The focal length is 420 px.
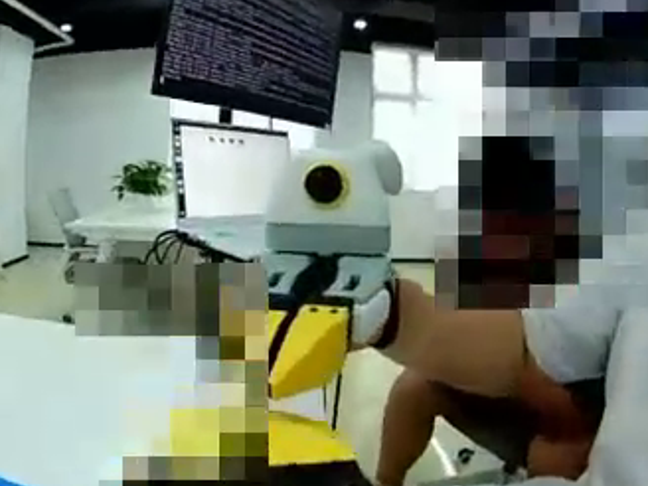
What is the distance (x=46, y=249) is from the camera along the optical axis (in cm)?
430.4

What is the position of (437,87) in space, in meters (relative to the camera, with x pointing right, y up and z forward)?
(1.316, 1.677, 4.287)

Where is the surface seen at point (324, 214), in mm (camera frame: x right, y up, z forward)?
(1, 17, 250)

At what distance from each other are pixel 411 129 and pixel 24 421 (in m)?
4.394

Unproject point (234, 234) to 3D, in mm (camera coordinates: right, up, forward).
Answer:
(-177, 17, 809)

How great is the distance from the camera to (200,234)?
2.560ft

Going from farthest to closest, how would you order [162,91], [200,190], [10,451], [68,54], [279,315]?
[68,54], [200,190], [162,91], [10,451], [279,315]

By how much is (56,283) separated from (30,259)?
1.117m

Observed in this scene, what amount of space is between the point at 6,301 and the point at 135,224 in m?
1.604

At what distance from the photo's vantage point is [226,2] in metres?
0.751

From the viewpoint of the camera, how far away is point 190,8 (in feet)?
2.244

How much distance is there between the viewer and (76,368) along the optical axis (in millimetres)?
534

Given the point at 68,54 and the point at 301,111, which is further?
the point at 68,54

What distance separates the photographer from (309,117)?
1.077 meters

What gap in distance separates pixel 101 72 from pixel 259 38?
445.2 centimetres

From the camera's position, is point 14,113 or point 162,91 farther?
point 14,113

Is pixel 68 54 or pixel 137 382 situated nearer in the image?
pixel 137 382

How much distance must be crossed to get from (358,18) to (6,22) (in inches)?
154.32

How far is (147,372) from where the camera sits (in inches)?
22.56

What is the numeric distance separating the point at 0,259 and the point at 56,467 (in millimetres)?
4154

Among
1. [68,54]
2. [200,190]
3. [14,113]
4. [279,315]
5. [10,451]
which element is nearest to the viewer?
[279,315]

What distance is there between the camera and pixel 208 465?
7.3 cm

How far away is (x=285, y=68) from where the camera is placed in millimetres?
950
